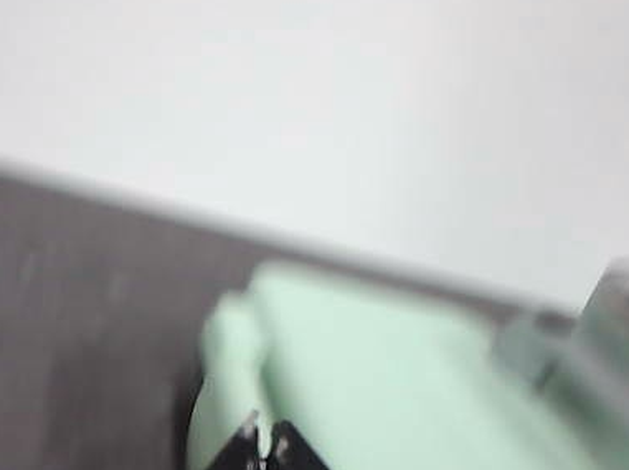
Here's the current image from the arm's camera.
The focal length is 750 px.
Straight-line distance, the point at <423, 220> to the point at <47, 333>, in cm?
47.0
What's the additional depth of the point at <423, 220> compared with the point at <187, 119>, in cm?
11.4
Determine the distance from the point at <405, 169> to the point at <608, 190>. Use cm.
24.5
What's the as-the-crow-flies distance from the point at <208, 2> to the point at <335, 348>, in cm?
41.0
between the point at <335, 348> and the point at <47, 333> which is further from camera
point at <47, 333>
What's the range from the camera to the point at <208, 2>, in cm?
66.9
